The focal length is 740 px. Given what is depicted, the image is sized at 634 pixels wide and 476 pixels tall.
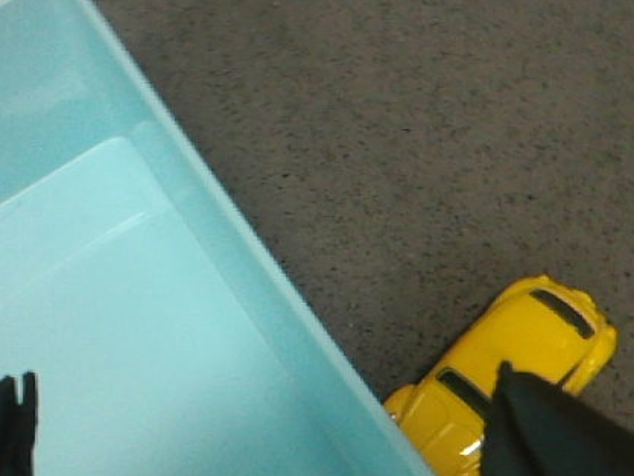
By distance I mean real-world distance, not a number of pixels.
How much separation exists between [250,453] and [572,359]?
0.428 feet

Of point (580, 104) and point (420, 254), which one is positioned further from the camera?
point (580, 104)

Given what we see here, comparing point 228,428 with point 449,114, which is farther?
point 449,114

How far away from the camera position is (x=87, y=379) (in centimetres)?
32.8

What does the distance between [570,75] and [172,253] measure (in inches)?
8.35

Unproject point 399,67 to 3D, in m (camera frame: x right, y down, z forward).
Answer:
(0.042, -0.088, 0.394)

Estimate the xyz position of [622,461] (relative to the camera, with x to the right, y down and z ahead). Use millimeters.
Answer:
(31, 23, 80)

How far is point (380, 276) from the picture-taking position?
1.118 feet

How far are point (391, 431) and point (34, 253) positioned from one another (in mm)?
228

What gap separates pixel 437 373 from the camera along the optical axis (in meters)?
0.29

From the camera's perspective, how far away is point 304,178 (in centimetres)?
36.9

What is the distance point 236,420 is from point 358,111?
0.17 metres

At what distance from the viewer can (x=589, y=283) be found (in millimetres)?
330

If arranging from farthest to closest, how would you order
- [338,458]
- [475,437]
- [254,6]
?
[254,6] → [338,458] → [475,437]

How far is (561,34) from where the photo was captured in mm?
392

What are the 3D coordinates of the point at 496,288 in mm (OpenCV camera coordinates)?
(77, 22, 333)

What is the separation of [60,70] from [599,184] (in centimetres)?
25.1

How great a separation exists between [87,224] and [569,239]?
0.23 metres

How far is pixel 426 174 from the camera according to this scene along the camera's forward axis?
1.191ft

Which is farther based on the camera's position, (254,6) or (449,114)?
(254,6)

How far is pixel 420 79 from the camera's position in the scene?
389 millimetres

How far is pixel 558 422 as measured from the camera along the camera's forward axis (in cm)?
9.0

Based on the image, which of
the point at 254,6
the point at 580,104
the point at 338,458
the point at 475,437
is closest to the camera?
the point at 475,437
